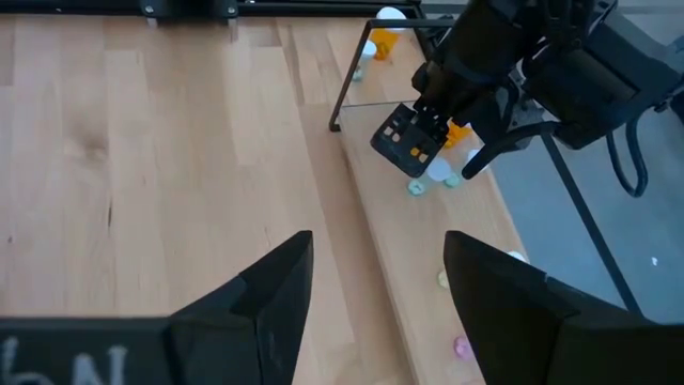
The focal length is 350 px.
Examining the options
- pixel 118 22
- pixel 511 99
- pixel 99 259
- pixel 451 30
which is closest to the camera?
pixel 451 30

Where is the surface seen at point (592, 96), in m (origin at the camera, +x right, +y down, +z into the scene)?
(0.167, -0.060, 0.227)

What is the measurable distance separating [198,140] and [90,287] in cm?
19.8

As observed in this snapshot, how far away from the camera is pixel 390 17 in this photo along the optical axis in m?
0.516

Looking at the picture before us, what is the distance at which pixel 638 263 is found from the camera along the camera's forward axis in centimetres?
169.4

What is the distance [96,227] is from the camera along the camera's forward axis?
371 millimetres

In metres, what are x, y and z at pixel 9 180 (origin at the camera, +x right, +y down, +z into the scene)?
(-0.357, -0.007, 0.367)

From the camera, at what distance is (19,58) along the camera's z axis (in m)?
0.417

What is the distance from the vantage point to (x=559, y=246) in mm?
1601

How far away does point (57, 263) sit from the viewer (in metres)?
0.350

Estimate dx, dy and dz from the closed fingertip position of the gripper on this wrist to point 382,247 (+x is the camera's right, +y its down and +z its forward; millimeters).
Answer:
(36, 51, 289)

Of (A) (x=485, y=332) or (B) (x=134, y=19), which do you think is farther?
(B) (x=134, y=19)

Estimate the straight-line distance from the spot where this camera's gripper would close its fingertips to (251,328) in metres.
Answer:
0.057

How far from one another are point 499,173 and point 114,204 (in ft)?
5.371

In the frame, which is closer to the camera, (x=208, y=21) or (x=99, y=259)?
(x=99, y=259)

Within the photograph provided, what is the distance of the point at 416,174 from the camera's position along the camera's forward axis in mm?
312

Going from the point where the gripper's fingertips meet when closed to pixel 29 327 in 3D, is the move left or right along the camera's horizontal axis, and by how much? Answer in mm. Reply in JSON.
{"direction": "left", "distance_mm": 42}

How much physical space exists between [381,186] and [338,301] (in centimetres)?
14.6

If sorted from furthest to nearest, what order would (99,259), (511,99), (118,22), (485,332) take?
(118,22) → (99,259) → (511,99) → (485,332)

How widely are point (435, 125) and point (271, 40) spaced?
0.330 meters

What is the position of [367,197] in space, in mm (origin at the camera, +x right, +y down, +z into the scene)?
(30, 13, 418)

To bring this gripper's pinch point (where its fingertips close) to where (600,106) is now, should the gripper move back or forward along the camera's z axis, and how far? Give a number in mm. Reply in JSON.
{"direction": "forward", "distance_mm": 118}

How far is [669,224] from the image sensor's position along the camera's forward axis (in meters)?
1.855

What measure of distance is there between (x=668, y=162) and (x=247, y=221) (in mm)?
2638

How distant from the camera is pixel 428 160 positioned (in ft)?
1.005

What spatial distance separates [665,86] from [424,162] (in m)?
0.163
